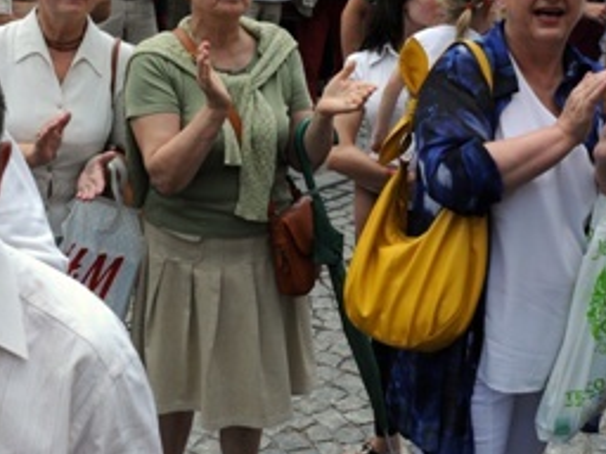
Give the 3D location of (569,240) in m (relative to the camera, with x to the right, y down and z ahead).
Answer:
(0.67, 0.03, 2.99)

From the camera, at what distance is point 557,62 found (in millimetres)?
3056

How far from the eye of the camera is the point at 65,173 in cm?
357

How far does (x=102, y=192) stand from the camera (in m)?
3.48

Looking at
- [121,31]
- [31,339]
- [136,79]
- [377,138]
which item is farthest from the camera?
[121,31]

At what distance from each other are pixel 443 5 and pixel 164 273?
141cm

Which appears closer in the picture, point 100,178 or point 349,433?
point 100,178

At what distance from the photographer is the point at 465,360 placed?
3038 mm

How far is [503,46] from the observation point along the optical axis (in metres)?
3.00

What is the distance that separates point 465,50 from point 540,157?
0.36m

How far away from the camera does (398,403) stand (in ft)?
10.5

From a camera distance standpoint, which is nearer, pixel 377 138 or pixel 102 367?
pixel 102 367

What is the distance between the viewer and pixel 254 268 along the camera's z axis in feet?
11.7

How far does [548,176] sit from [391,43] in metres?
1.59

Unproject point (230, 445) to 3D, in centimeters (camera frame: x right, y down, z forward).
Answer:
(-24, 72, 383)

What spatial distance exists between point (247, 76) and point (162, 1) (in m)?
4.51

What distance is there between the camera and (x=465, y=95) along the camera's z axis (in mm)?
2914

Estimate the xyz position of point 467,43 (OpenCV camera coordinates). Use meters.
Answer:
(0.41, -0.46, 2.98)

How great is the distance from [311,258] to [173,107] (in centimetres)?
64

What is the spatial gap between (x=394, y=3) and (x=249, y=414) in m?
1.67

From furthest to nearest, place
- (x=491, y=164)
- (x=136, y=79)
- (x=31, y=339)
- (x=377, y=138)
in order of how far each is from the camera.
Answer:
(x=377, y=138), (x=136, y=79), (x=491, y=164), (x=31, y=339)

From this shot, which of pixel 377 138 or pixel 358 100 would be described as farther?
pixel 377 138

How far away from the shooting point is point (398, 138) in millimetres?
3401
